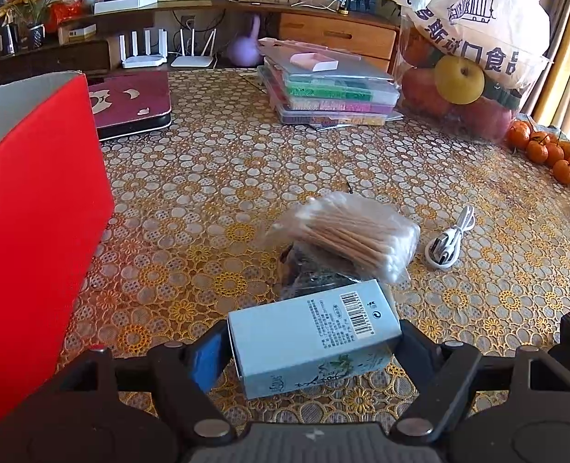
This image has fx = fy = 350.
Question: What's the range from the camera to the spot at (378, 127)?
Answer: 39.0 cm

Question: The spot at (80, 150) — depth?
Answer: 18.1 cm

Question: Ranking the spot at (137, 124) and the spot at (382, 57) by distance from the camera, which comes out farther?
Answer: the spot at (382, 57)

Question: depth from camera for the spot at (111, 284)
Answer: 19.6 cm

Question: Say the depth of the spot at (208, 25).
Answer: 156.3 cm

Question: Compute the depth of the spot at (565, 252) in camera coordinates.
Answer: 25.3 cm

